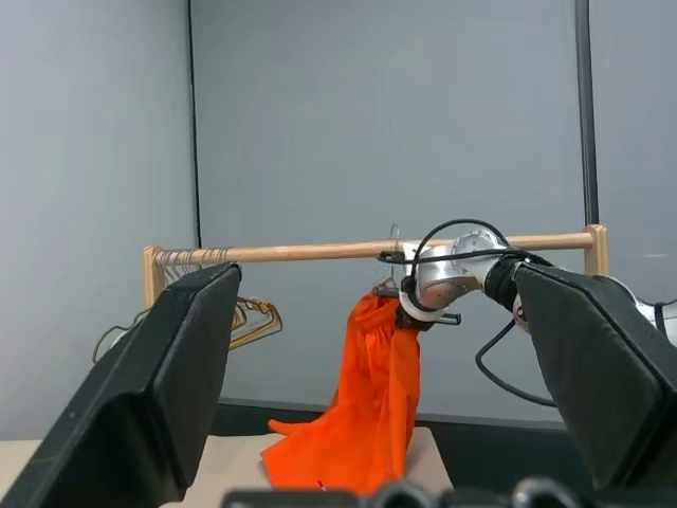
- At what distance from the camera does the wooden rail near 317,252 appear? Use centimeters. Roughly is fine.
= 70
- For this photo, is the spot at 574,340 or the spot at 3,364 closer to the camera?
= spot at 574,340
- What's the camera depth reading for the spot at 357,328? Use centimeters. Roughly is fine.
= 66
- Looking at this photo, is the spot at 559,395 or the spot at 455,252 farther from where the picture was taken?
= spot at 455,252
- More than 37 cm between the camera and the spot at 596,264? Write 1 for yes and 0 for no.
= 1
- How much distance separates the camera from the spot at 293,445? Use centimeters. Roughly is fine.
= 65
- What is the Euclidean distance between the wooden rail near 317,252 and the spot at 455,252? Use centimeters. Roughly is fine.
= 27
